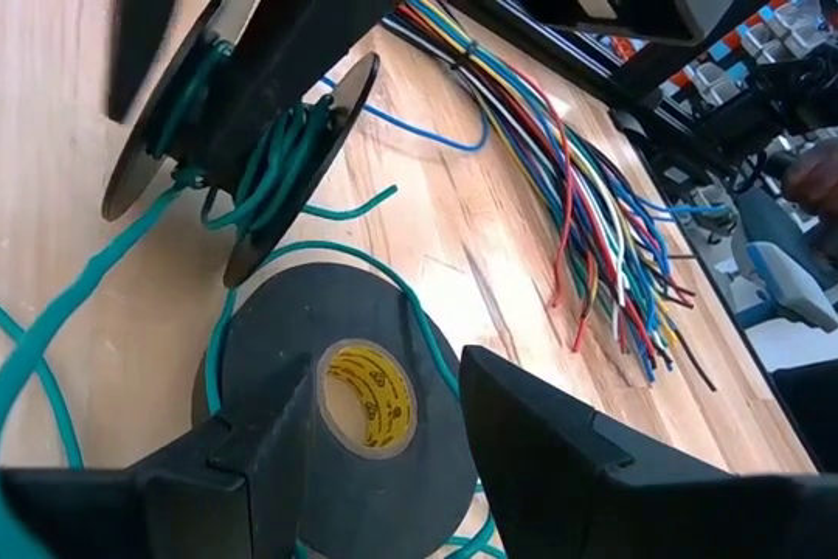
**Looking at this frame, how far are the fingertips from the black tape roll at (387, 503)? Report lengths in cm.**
3.1 centimeters

